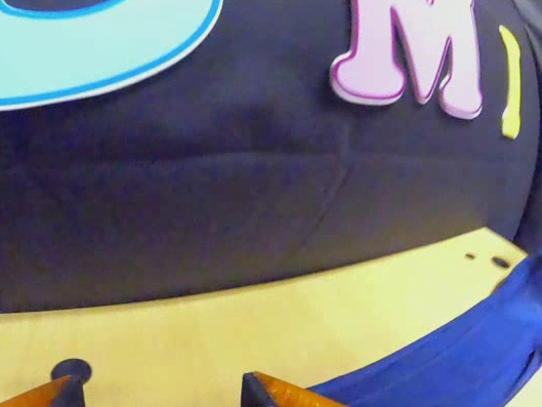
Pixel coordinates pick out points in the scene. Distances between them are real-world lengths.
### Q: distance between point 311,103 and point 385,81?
3.8 inches

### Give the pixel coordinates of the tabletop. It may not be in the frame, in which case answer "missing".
201,339

